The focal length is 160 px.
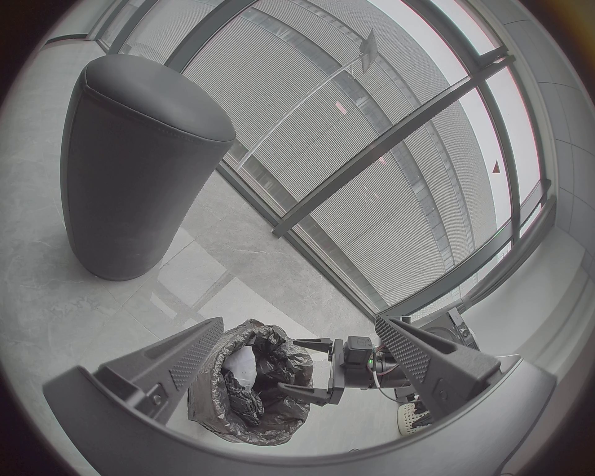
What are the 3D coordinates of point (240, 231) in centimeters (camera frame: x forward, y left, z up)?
(81.9, 30.1, 3.4)

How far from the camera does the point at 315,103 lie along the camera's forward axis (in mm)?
770

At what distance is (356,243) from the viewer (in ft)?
3.83

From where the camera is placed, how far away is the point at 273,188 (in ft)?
3.50

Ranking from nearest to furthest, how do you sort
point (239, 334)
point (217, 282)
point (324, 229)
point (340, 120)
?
point (239, 334), point (217, 282), point (340, 120), point (324, 229)

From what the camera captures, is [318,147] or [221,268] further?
[318,147]

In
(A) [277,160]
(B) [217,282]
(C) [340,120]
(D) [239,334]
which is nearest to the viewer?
(D) [239,334]

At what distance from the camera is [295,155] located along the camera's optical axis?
3.059 ft

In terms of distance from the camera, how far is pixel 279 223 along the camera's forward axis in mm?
1069

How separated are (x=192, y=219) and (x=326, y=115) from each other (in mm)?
914

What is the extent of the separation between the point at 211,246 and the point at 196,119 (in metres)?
0.55

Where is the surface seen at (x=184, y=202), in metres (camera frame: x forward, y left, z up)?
(0.253, 0.205, 0.065)

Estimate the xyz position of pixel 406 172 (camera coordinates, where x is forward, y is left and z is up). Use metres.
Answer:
(0.877, -0.706, 0.427)

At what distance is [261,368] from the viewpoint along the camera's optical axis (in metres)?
0.29

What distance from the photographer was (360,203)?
3.347ft

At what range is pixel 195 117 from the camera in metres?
0.16

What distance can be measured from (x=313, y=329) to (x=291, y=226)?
63.9cm

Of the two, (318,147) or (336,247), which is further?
(336,247)

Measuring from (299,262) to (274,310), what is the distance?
463mm

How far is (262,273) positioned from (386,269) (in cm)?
106.0

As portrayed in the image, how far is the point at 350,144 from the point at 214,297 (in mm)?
1045

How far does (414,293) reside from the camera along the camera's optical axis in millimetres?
1360

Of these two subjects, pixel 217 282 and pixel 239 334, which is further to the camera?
pixel 217 282
